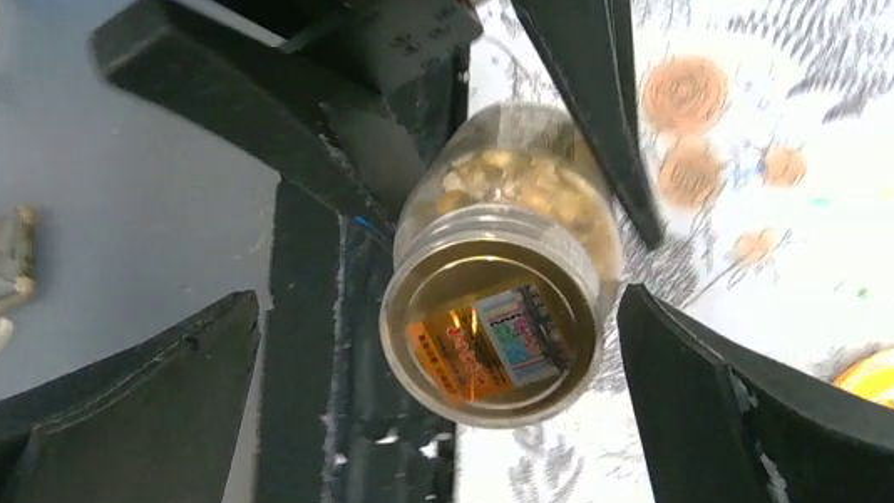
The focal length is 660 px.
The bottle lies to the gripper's right.
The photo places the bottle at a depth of four inches.
